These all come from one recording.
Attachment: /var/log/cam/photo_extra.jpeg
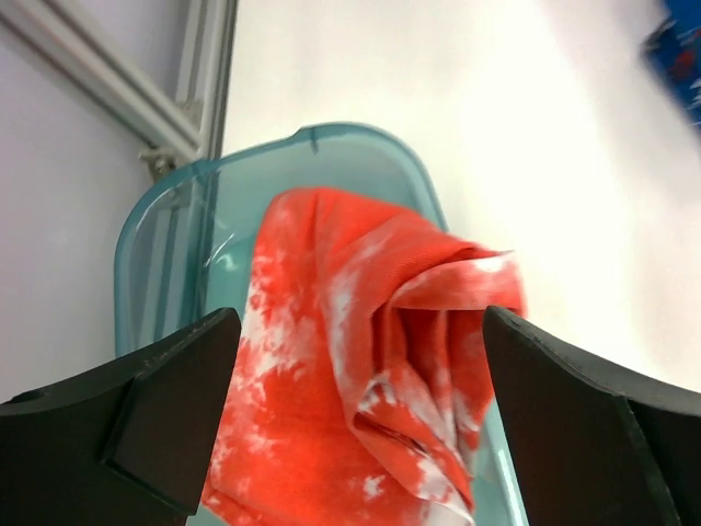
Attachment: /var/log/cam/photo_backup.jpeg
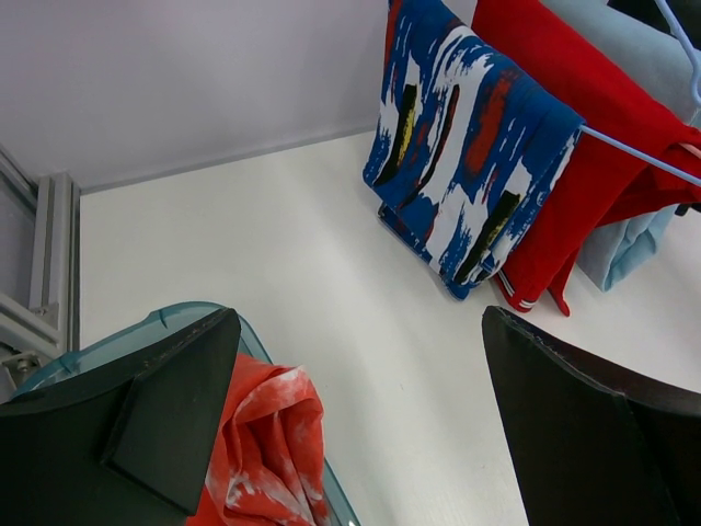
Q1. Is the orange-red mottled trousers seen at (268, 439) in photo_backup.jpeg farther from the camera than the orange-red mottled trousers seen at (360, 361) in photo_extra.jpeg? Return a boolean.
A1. True

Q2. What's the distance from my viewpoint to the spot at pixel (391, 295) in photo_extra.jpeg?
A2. About 211 millimetres

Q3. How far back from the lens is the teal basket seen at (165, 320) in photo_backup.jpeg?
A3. About 450 millimetres

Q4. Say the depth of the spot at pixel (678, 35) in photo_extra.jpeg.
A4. About 350 millimetres

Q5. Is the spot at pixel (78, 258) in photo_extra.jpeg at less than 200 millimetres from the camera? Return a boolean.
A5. False

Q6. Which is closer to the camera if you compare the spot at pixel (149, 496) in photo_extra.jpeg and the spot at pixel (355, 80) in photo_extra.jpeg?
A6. The spot at pixel (149, 496) in photo_extra.jpeg

